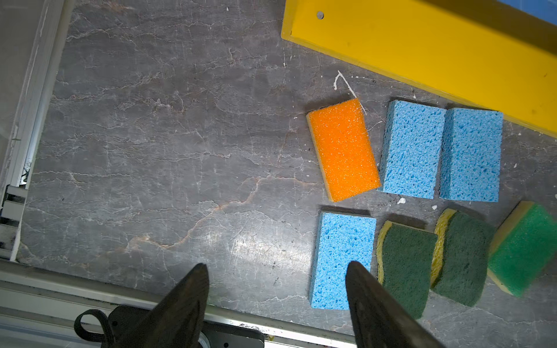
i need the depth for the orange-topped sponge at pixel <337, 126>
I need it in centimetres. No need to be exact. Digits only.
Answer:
25
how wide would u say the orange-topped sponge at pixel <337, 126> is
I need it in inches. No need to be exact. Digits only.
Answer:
3
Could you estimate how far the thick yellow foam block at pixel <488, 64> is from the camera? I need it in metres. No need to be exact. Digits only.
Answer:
0.28
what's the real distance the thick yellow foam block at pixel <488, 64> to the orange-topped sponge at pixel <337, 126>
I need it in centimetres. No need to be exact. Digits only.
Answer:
24
